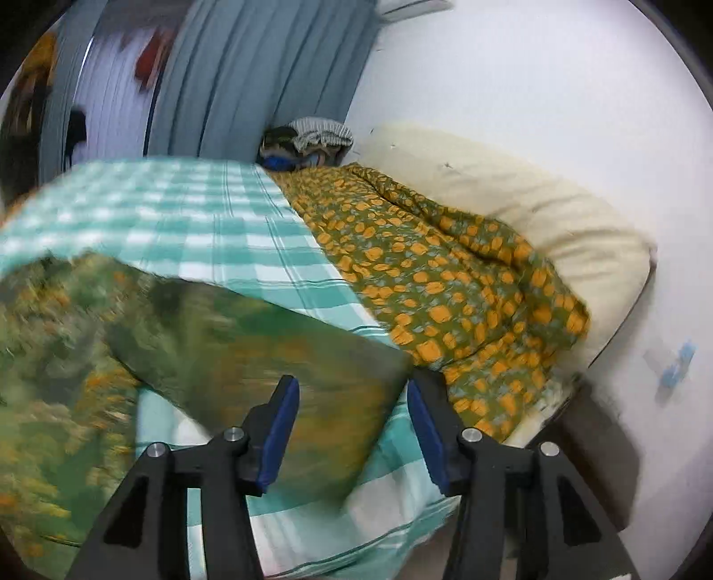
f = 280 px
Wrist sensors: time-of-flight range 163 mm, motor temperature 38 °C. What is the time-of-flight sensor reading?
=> The time-of-flight sensor reads 163 mm.
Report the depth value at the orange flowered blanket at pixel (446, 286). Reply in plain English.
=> Close to 26.7 inches.
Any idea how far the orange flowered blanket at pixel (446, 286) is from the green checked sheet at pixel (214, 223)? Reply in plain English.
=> 27.5 inches
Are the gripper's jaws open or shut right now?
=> The gripper is open, with a wide gap between its fingers.
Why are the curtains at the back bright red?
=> They aren't red; they're blue-grey.
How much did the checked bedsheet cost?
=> I can't tell the sheet's price from a photo.
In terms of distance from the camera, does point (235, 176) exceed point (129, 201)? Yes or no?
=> Yes
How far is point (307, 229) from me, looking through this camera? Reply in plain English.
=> Depth: 35.8 inches.
